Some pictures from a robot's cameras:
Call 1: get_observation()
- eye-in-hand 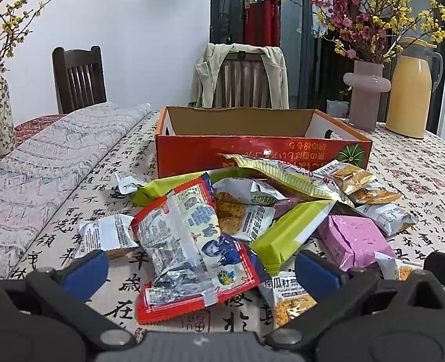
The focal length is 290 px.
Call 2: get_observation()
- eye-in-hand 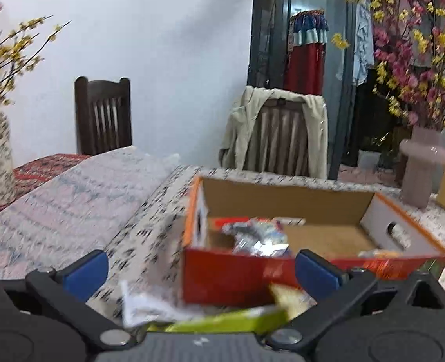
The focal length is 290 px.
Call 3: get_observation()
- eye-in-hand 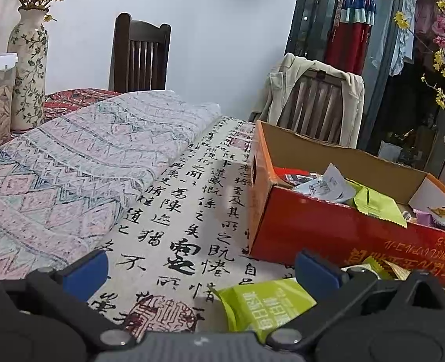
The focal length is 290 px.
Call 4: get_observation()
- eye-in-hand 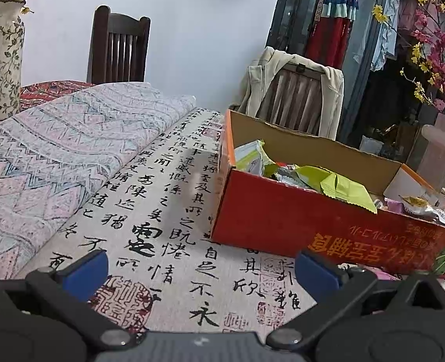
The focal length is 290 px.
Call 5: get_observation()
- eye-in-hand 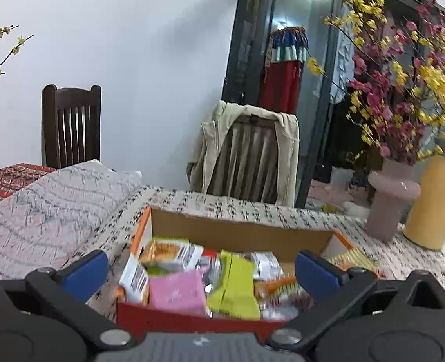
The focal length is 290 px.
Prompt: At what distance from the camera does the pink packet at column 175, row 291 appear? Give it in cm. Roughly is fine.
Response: roughly 28 cm

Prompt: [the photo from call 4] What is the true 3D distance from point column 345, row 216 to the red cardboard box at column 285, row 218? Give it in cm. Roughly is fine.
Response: roughly 5 cm

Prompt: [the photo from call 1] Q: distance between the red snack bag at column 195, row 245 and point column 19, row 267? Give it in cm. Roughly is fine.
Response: roughly 17 cm

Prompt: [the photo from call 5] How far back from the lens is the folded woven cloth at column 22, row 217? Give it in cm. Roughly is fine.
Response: roughly 40 cm

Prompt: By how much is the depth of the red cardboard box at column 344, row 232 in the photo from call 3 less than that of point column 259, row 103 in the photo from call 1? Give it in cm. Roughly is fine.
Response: 135 cm

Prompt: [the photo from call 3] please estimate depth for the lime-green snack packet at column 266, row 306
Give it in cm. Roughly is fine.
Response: roughly 17 cm

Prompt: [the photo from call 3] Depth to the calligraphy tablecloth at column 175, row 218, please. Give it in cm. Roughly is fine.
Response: roughly 27 cm

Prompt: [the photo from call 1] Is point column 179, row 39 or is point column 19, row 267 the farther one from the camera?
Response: point column 179, row 39

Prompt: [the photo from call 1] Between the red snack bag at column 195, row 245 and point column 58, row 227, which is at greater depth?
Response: point column 58, row 227

